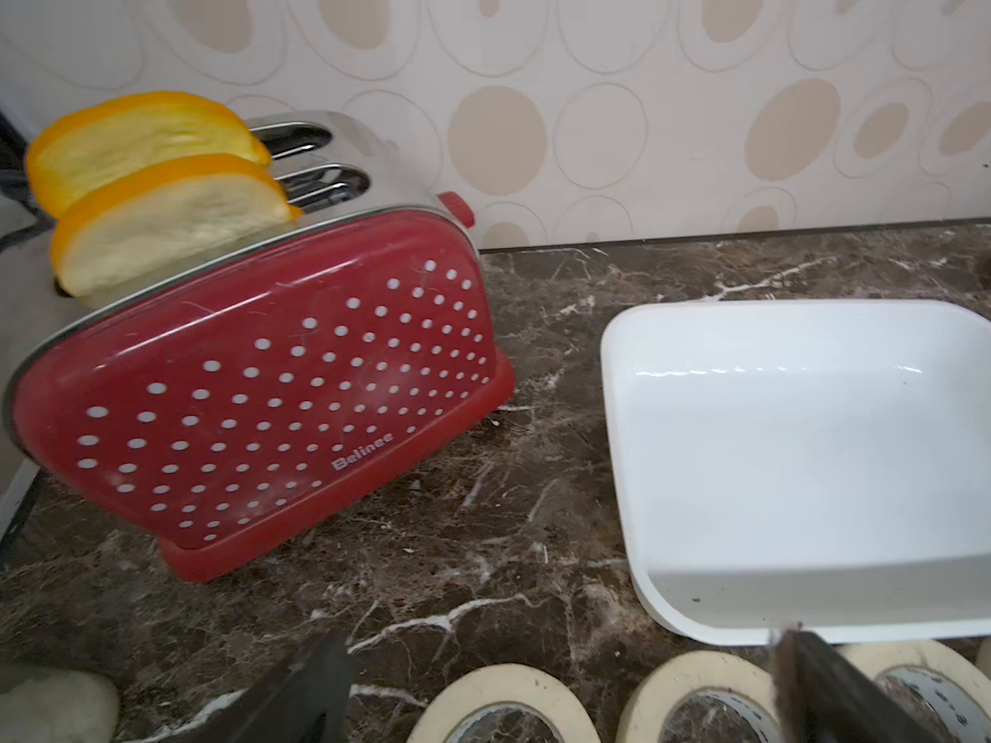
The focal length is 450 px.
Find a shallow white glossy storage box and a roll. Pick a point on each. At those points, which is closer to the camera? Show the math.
Shallow white glossy storage box: pixel (866, 484), depth: about 37.7 cm
Roll: pixel (981, 720), depth: about 26.6 cm
Depths: 26.6 < 37.7
Closer to the camera: roll
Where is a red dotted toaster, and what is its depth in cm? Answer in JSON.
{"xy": [256, 381], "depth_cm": 23.9}
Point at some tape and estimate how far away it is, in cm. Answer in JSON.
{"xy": [501, 687], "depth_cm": 26.1}
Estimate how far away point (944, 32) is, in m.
0.456
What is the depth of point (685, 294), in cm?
50.0
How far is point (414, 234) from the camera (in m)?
0.255
